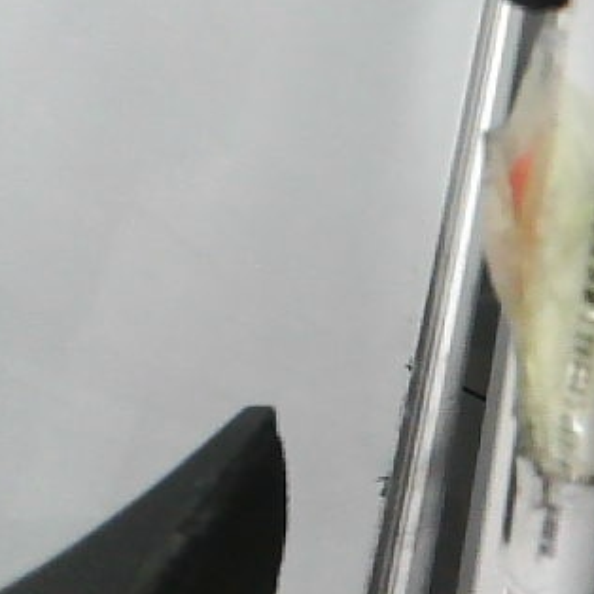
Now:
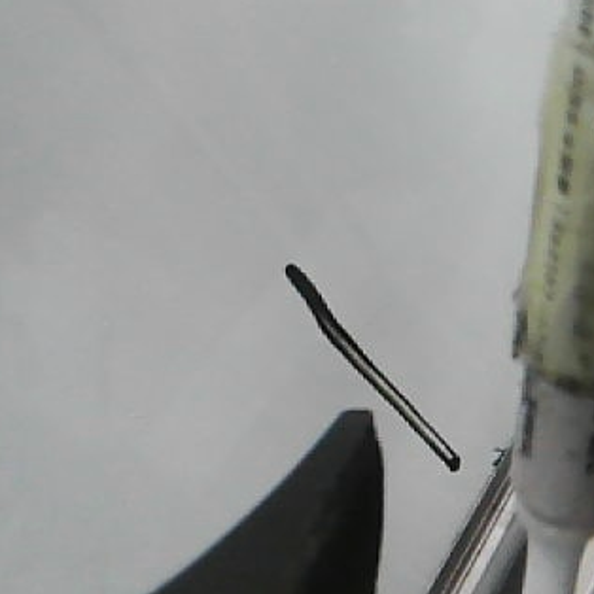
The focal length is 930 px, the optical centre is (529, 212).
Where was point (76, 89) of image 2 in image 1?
out of view
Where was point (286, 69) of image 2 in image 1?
out of view
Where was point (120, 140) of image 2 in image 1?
out of view
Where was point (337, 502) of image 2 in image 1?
on the gripper
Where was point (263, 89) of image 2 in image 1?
out of view
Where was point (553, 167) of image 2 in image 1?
moved
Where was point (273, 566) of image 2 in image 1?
on the gripper
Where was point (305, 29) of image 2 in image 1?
out of view
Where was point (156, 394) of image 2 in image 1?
out of view
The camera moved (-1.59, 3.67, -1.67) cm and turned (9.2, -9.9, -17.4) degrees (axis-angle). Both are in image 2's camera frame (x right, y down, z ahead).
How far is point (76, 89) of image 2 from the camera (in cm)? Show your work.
In image 1: out of view, so can't triangulate
Estimated depth ≈ 18.3 cm
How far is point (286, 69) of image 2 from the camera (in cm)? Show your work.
In image 1: out of view, so can't triangulate
Estimated depth ≈ 21.7 cm
